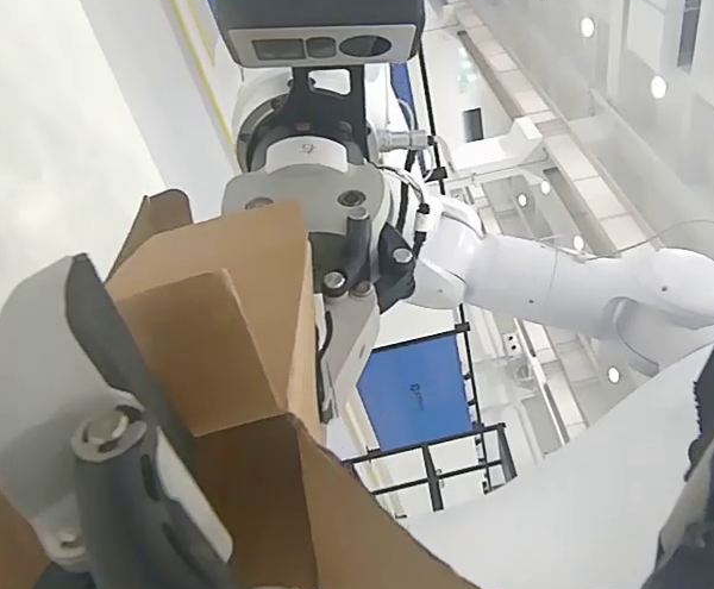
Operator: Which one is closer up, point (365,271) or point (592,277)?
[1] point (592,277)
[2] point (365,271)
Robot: [2]
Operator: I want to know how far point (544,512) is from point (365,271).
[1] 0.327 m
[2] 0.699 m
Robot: [1]
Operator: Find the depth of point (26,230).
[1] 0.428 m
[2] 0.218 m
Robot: [1]
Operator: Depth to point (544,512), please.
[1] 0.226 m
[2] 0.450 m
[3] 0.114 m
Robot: [2]
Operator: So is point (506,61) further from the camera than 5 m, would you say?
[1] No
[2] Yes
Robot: [2]
